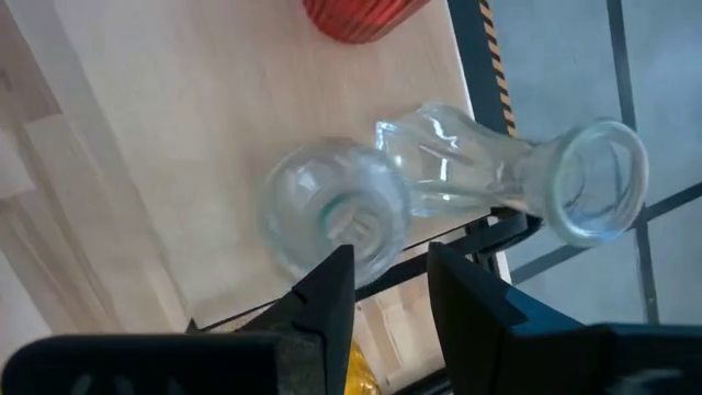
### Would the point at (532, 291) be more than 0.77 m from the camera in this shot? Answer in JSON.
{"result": true}

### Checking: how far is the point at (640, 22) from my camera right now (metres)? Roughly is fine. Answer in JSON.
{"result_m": 1.5}

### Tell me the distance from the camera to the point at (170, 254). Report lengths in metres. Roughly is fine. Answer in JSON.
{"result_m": 0.2}

